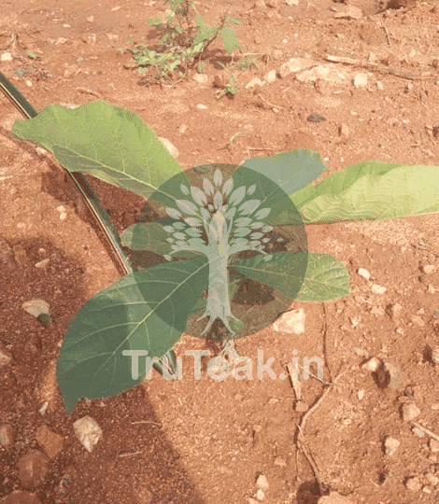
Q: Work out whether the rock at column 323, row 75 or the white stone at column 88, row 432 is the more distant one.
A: Looks like the rock.
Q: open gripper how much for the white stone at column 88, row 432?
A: It's about 25 mm across.
